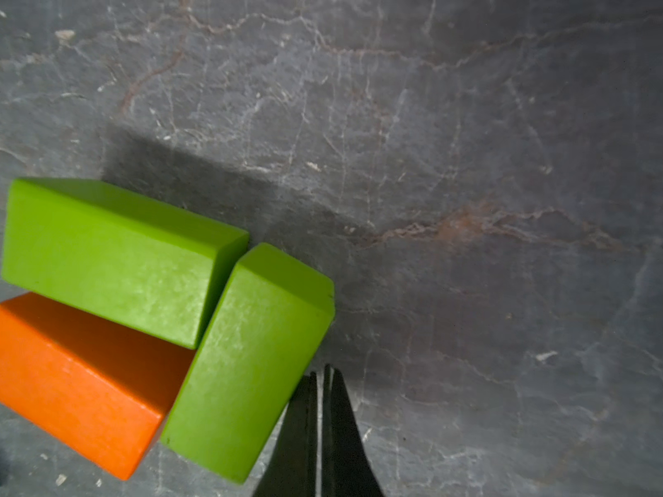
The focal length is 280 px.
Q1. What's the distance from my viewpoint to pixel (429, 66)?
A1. Close to 0.094m.

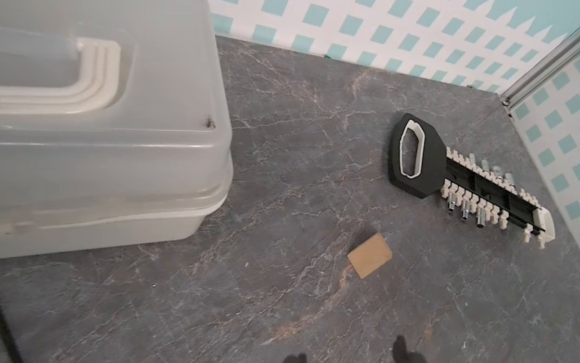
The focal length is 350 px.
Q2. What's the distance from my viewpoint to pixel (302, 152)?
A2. Close to 0.416m.

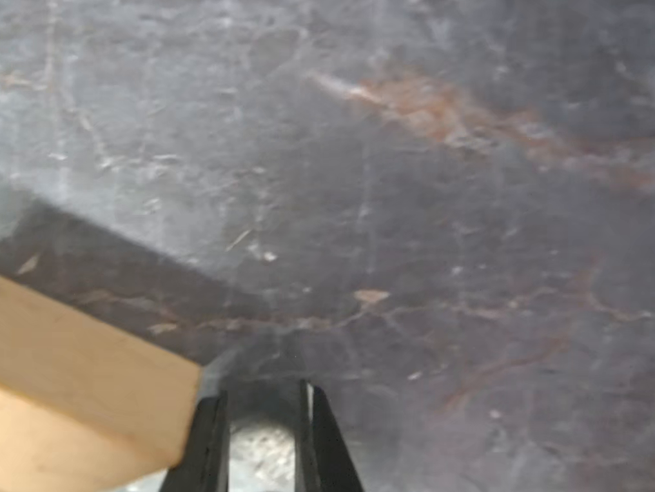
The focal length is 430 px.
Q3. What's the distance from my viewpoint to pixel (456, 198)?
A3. Close to 0.101m.

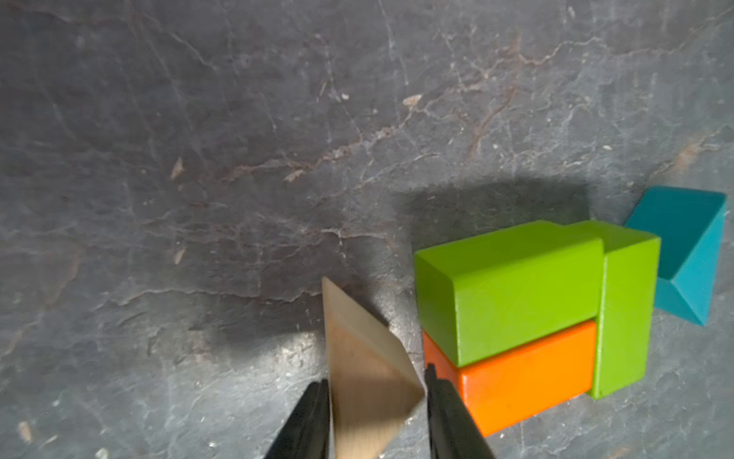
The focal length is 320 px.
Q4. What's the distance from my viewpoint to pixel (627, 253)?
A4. Close to 0.115m.

